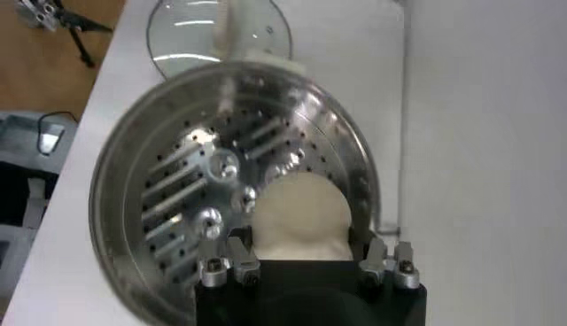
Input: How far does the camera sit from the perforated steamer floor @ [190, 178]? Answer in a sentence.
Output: From the lens, the perforated steamer floor @ [190, 178] is about 14.3 inches away.
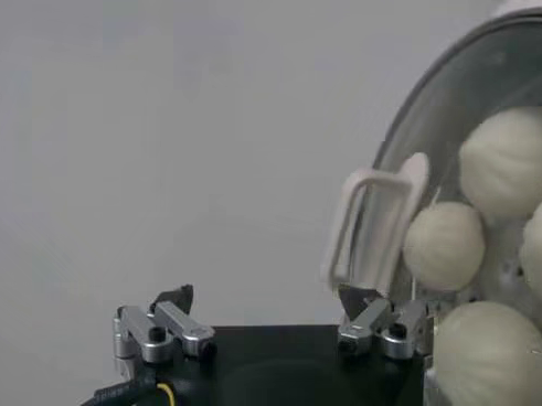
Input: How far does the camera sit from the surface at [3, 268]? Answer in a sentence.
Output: From the lens, the surface at [3, 268] is about 20.9 inches away.
